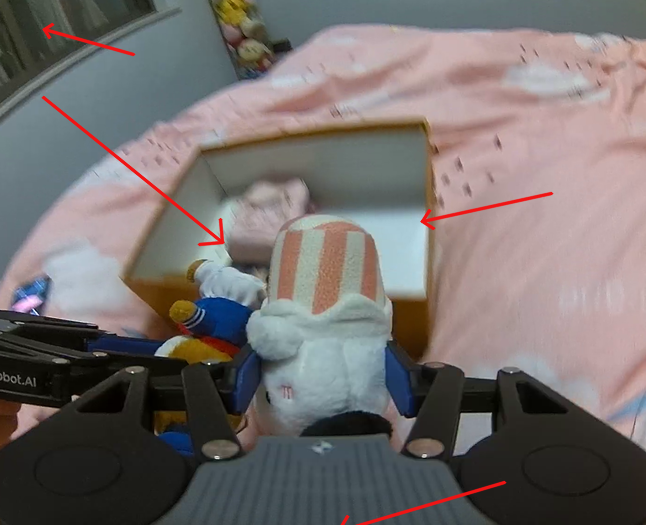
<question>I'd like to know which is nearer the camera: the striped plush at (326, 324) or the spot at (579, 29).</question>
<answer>striped plush at (326, 324)</answer>
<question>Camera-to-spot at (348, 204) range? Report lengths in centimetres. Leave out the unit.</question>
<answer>44.5</answer>
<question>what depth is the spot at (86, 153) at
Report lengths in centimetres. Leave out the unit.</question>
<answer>122.9</answer>
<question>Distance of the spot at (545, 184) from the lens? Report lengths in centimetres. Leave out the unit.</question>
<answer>27.7</answer>
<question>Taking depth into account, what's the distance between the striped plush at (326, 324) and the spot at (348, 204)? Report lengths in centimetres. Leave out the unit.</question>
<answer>33.3</answer>
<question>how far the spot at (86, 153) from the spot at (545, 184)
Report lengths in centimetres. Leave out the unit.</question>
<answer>162.2</answer>
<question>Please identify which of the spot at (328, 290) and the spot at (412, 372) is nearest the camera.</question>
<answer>spot at (412, 372)</answer>
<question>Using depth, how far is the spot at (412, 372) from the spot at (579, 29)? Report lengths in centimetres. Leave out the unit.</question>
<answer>209.6</answer>
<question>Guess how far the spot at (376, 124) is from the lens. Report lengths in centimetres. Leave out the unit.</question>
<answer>35.5</answer>
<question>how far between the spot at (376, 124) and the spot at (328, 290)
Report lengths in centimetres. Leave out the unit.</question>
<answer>27.9</answer>
